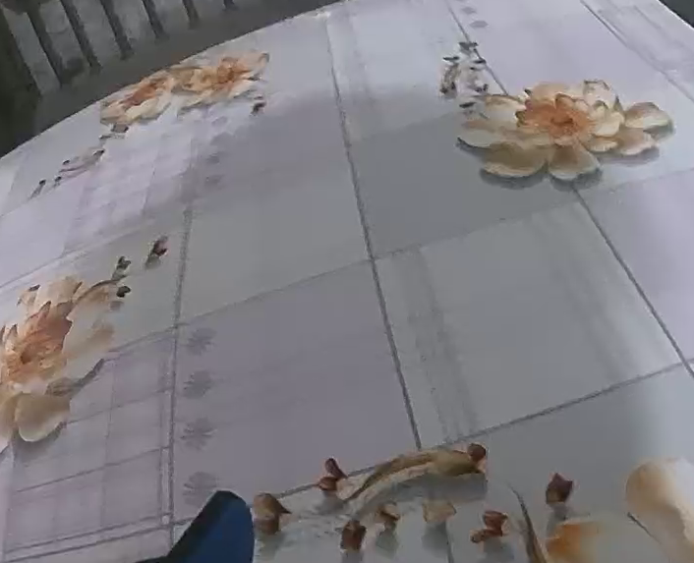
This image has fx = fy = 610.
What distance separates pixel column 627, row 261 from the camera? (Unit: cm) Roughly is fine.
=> 22 cm
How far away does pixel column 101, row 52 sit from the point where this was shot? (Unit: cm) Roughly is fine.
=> 241 cm
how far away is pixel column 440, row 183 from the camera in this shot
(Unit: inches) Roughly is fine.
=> 11 in
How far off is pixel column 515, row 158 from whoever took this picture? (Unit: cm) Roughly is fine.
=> 28 cm
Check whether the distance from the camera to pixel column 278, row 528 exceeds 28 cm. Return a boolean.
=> false
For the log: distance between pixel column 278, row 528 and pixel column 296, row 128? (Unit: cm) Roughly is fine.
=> 25 cm
